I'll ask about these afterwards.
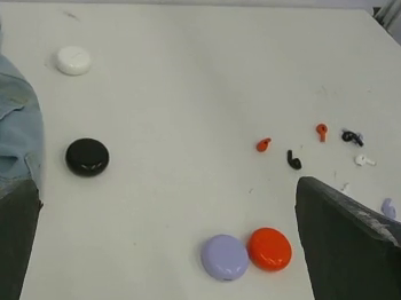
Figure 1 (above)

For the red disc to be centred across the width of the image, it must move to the left.
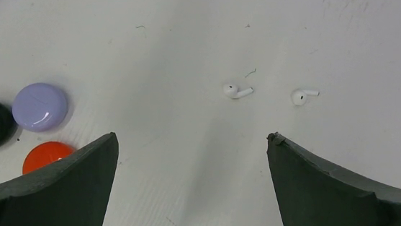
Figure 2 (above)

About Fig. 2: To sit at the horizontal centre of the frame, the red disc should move right.
